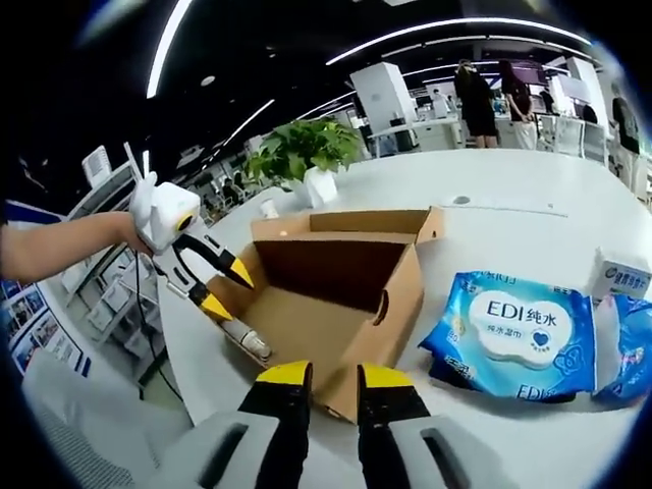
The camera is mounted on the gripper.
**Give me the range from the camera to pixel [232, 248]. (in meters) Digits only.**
0.737

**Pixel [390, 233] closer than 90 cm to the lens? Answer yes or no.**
Yes.

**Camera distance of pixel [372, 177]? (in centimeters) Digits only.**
77.0

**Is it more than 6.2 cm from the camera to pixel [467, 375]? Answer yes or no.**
Yes.

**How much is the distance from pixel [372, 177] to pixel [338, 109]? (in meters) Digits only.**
5.941

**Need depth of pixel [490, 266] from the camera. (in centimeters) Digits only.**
23.5

